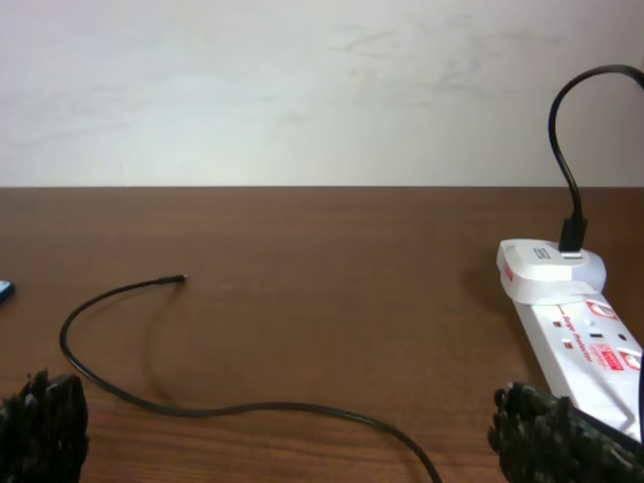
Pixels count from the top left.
[INFO] gripper lateral delta to the white adapter at pixel <586, 348> (inches; count right as positive): 7.8
[INFO] end effector to the white adapter at pixel <586, 348> axial (inches): 6.7
